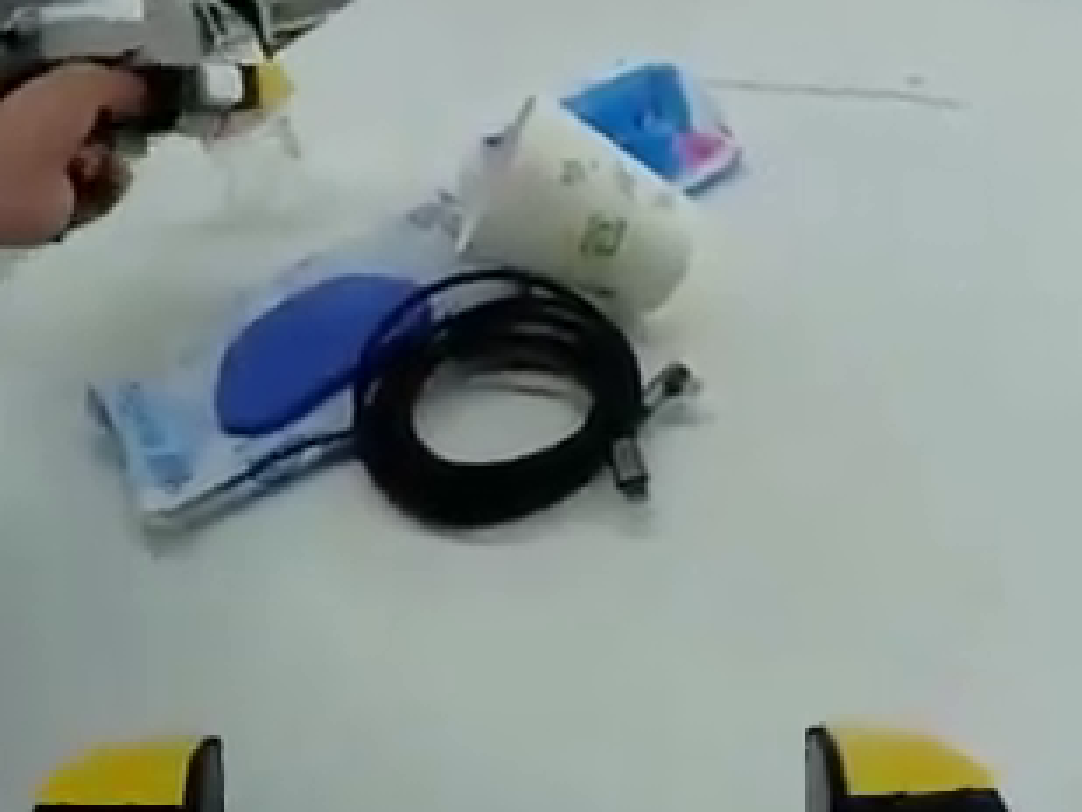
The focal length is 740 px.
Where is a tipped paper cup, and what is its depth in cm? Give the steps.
Pixel: (583, 215)
Opposite edges: (537, 274), (626, 152)
Apparent size = √((626 − 537)² + (274 − 152)²) = 151 px
Real size ≈ 5.9 cm
Depth = focal length × real size ÷ apparent size = 740 × 5.9 ÷ 151 = 28.9 cm
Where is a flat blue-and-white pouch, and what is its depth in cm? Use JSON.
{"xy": [253, 376], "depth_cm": 32.0}
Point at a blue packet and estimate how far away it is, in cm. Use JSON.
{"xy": [656, 131], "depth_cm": 39.1}
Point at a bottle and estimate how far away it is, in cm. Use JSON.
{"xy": [260, 134], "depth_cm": 43.0}
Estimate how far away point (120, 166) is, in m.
0.332
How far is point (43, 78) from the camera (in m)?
0.270
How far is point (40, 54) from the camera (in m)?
0.267
